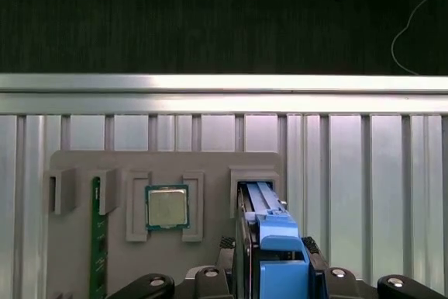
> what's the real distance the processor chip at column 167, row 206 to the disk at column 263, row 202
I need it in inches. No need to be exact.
4
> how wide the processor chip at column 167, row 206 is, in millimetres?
36
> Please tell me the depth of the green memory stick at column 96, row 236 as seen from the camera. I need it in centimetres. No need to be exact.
25
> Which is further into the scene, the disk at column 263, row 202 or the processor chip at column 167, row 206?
processor chip
